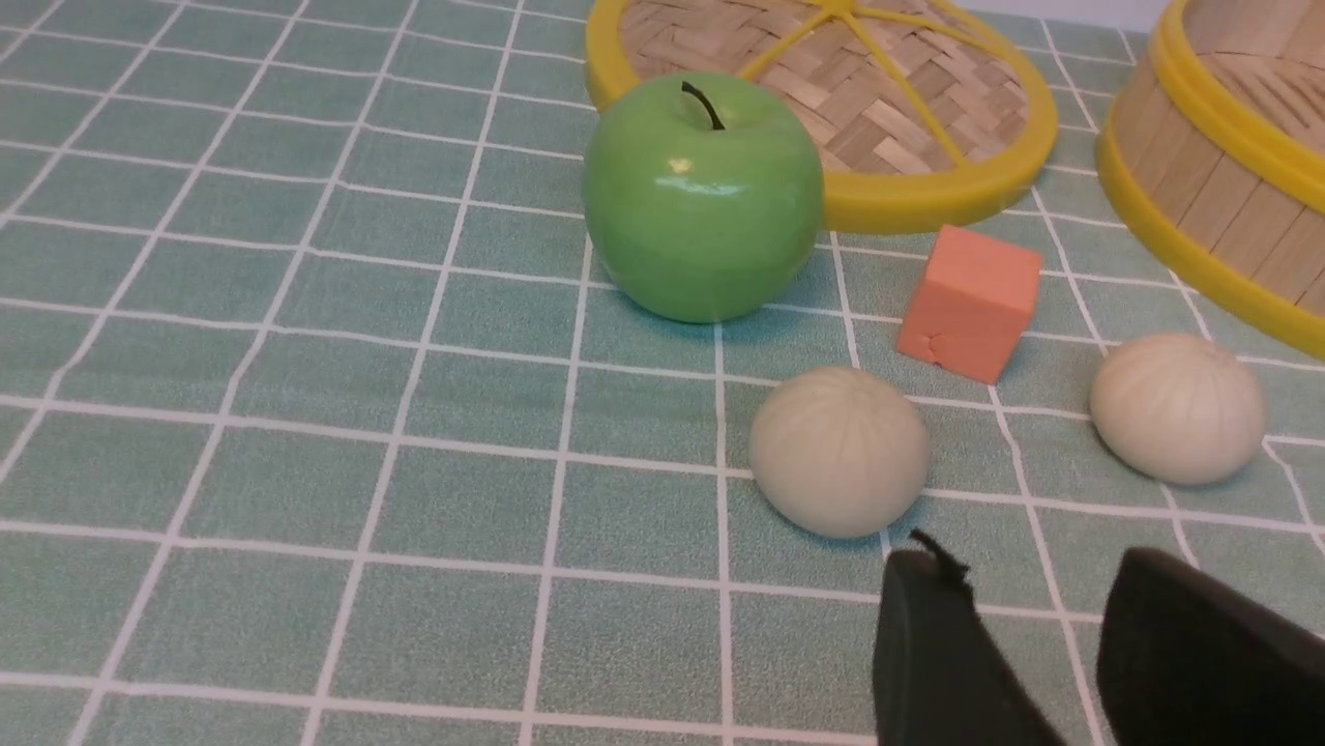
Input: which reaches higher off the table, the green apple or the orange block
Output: the green apple
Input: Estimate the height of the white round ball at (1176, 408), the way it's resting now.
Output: 3.7 centimetres
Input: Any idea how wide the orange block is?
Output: 3.7 centimetres
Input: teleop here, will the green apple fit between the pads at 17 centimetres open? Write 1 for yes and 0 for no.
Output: 1
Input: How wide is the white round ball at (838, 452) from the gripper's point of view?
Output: 4.9 centimetres
